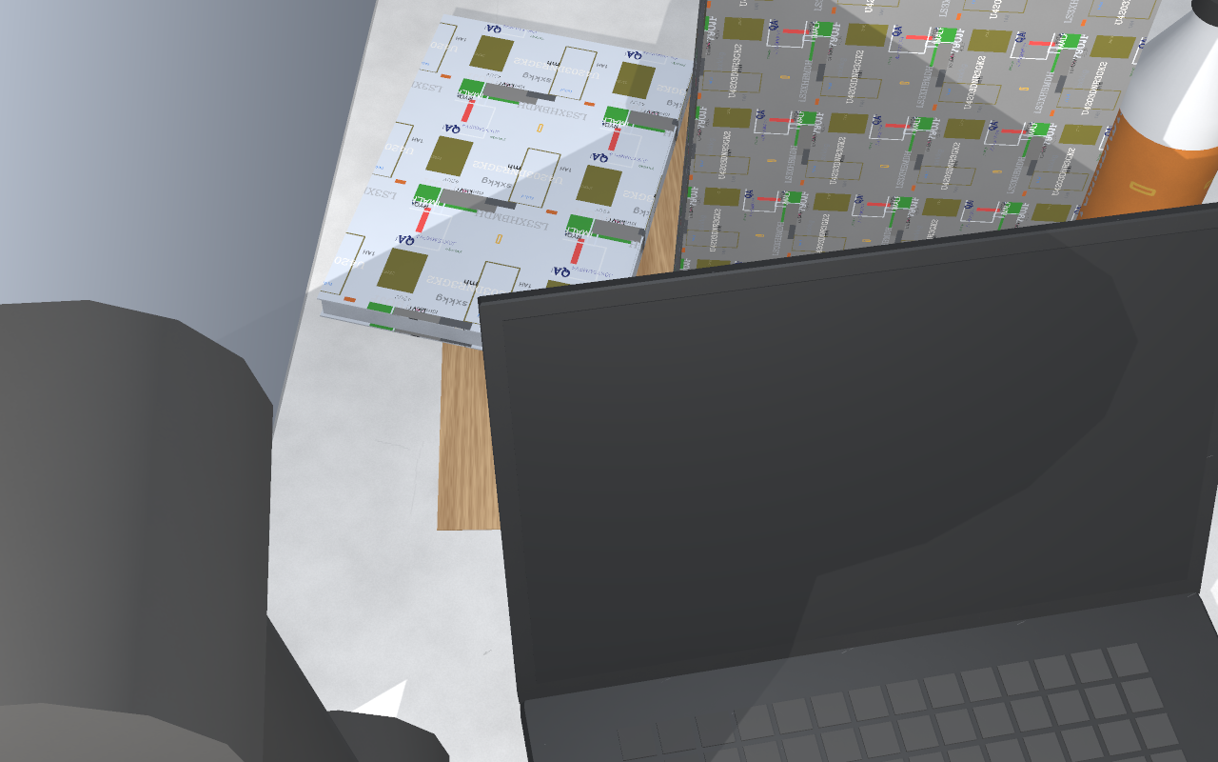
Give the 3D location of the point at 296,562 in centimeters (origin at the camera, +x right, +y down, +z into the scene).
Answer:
(-16.0, 9.3, 83.7)

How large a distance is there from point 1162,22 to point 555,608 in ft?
2.067

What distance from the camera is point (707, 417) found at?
2.370ft

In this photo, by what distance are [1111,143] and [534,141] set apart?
337mm

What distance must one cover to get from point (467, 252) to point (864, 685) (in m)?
0.336

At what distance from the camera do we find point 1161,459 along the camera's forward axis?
78.2 cm

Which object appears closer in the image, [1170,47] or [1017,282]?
[1017,282]

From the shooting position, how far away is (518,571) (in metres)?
0.745

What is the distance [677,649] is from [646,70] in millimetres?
410

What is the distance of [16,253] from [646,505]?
463 mm

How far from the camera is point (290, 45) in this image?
1.643 meters

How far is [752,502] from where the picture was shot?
2.459ft

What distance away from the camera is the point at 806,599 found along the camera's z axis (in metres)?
0.784

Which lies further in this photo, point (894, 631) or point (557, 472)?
point (894, 631)

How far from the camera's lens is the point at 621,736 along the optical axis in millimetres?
772

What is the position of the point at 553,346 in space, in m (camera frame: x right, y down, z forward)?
(-0.024, -0.015, 0.690)

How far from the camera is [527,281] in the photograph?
929 millimetres

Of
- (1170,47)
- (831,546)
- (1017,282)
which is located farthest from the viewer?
(1170,47)

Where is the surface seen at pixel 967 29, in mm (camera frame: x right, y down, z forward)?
(156, -153, 710)

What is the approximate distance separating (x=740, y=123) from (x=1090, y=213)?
274 millimetres

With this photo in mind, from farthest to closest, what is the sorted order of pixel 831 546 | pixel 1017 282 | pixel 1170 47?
pixel 1170 47, pixel 831 546, pixel 1017 282

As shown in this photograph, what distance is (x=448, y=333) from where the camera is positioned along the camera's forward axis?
918mm

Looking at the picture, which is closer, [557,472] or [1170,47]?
[557,472]
